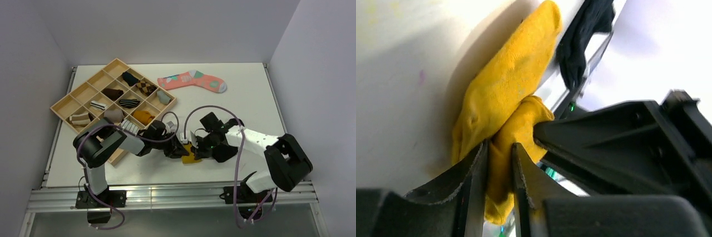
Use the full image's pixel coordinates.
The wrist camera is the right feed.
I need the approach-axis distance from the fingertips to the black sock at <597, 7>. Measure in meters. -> 0.126 m
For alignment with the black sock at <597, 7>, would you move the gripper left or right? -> Right
